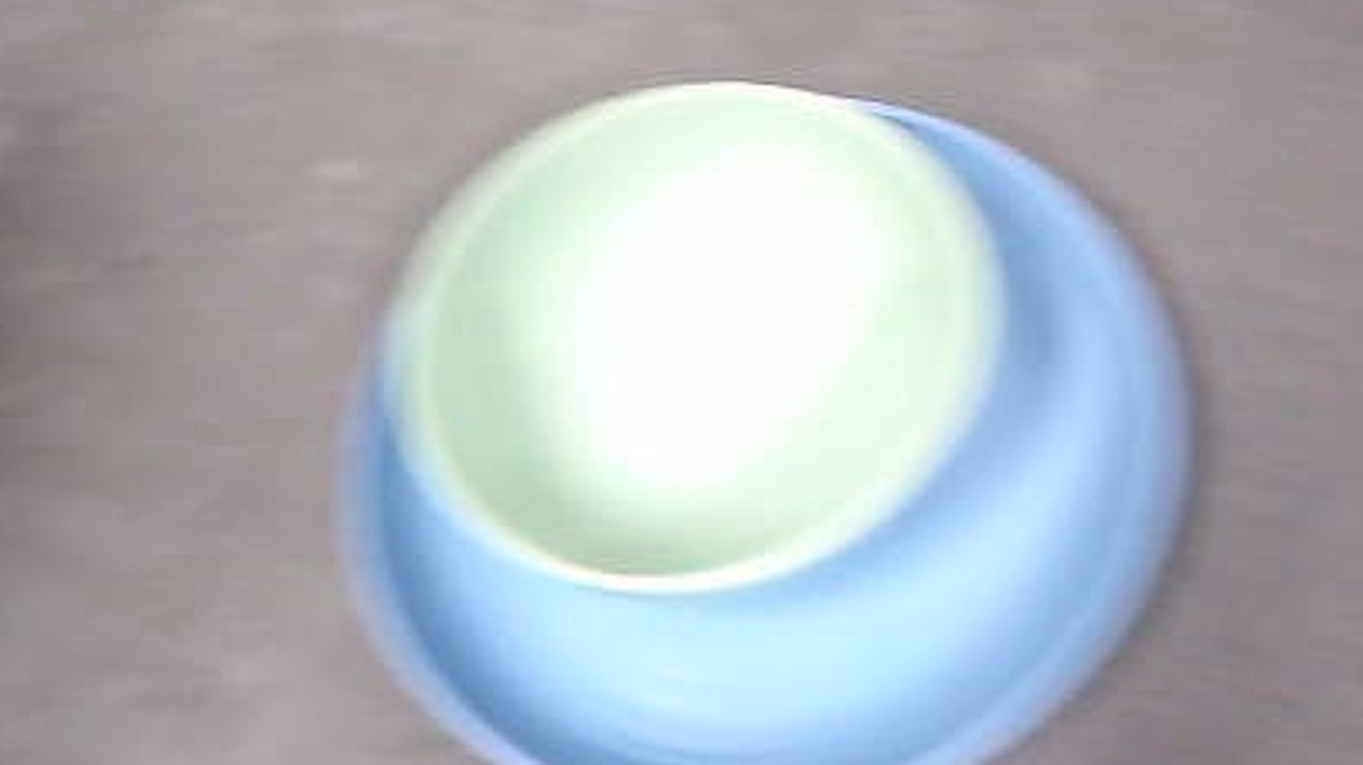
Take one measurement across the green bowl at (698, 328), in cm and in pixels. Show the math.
Physical size ~ 13.0 cm
Opposite edges: (676, 86), (712, 584)
Apparent size = sqrt((712 - 676)**2 + (584 - 86)**2) = 499 px
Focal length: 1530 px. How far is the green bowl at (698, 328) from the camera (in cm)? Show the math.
Distance from the camera = focal length * physical size / apparent size = 1530 * 13.0 / 499 = 39.9 cm
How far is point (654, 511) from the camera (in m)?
0.399
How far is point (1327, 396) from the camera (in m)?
0.378
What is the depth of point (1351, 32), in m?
0.419
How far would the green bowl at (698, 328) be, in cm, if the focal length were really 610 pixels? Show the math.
Distance from the camera = focal length * physical size / apparent size = 610 * 13.0 / 499 = 15.9 cm
